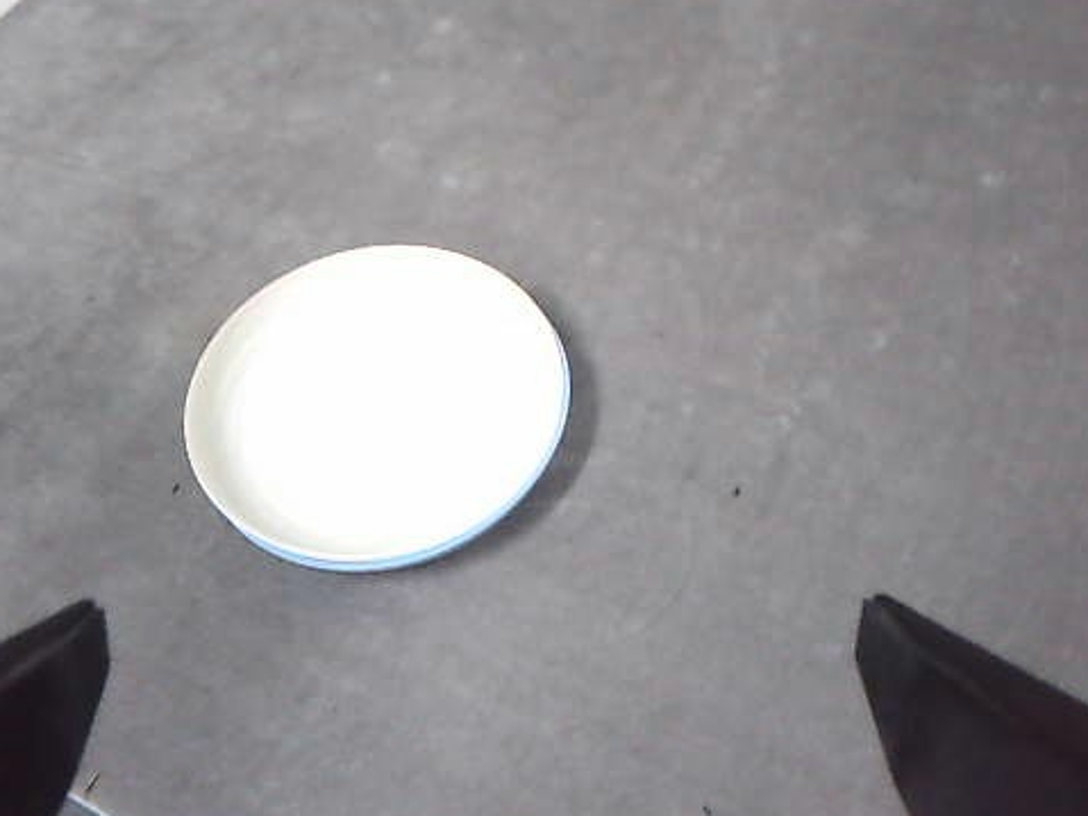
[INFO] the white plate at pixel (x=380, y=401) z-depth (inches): 22.0
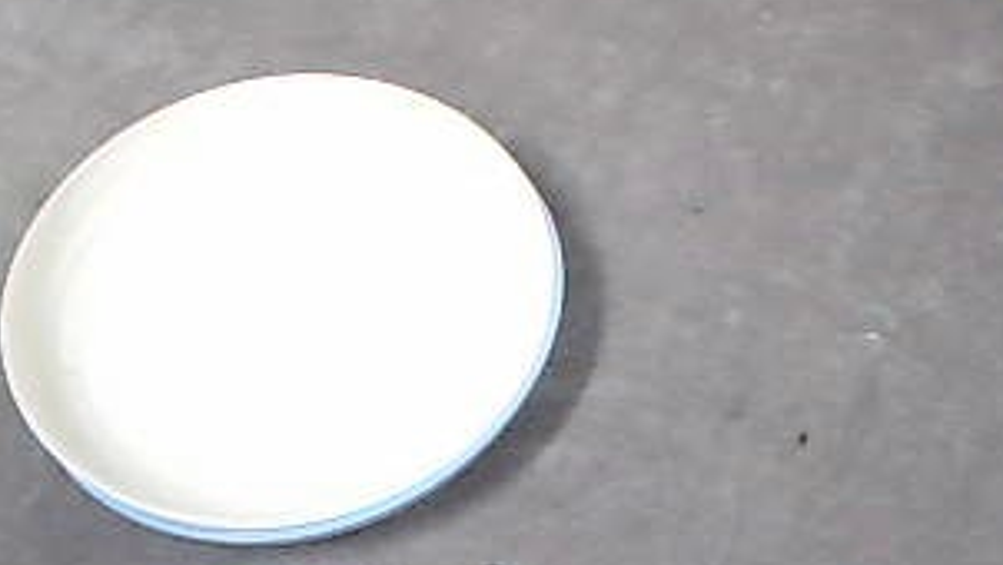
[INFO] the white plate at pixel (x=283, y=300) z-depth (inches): 22.1
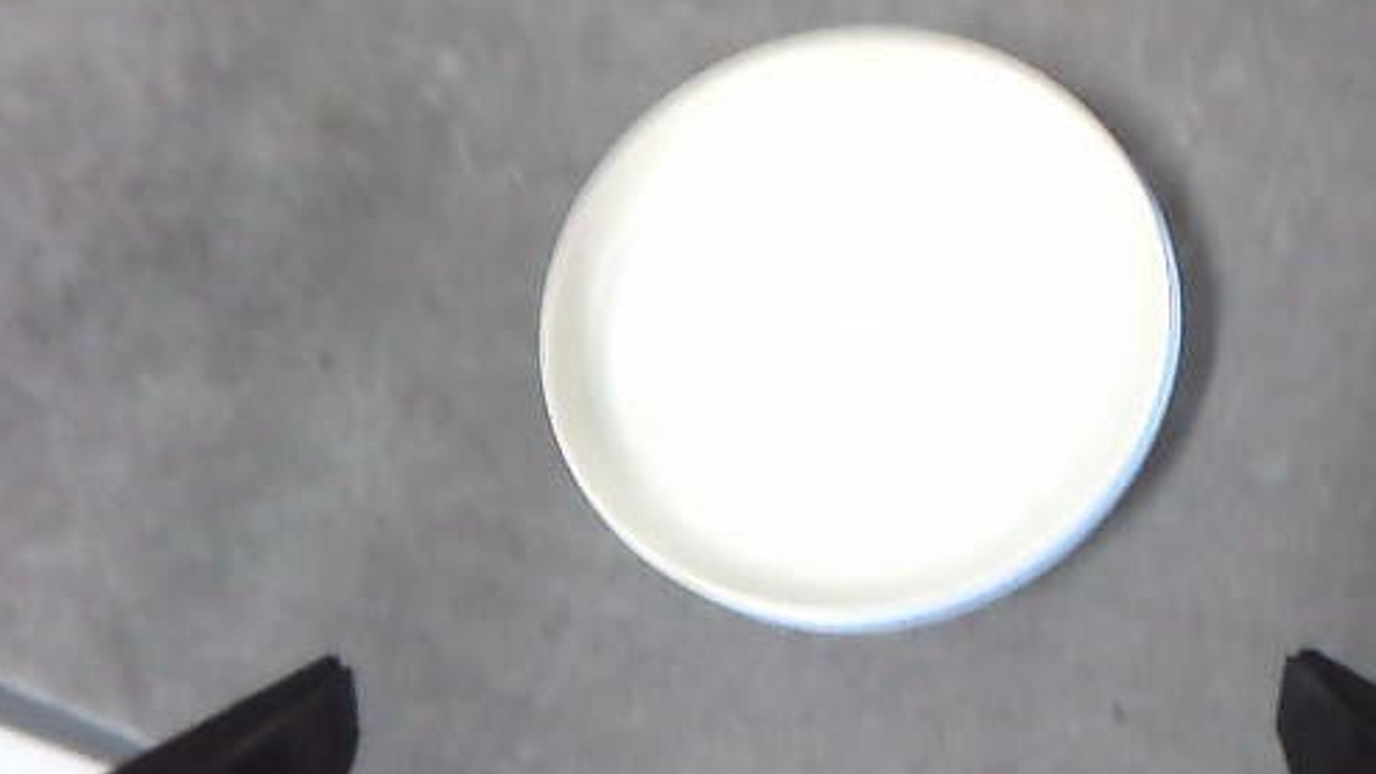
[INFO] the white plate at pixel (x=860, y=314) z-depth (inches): 16.8
